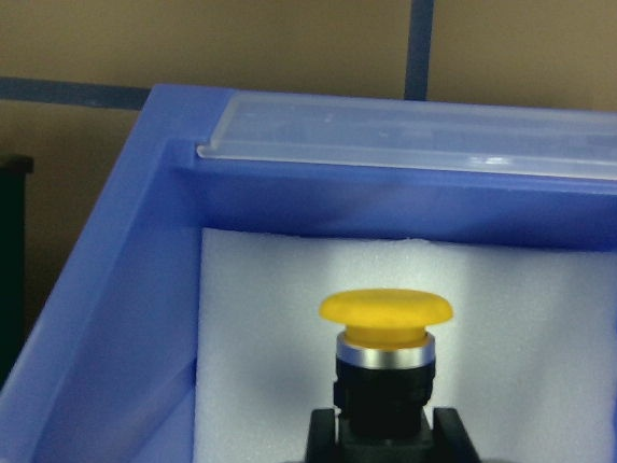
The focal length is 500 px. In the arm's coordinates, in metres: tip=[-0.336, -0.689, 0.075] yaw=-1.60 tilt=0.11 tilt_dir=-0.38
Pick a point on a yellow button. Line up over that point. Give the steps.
Yellow button: at (383, 318)
Going straight down, the gripper lands at: (383, 438)
Error right in the picture ≈ -0.001 m
Error up in the picture ≈ 0.041 m
Picture right, in the arm's axes = (cos(yaw), sin(yaw)) = (cos(-1.60), sin(-1.60)) = (-0.029, -1.000)
Picture up, in the arm's axes = (-sin(yaw), cos(yaw)) = (1.000, -0.029)
Move = error right · picture right + error up · picture up = -0.001 · (-0.029, -1.000) + 0.041 · (1.000, -0.029) = (0.041, 0.000) m
New position = tip + move = (-0.336, -0.689) + (0.041, 0.000) = (-0.295, -0.689) m
Distance to move = √(0.041² + 0.000²) = 0.041 m
Lined up already (within 0.02 m)? 0.041 ≥ 0.02, so no
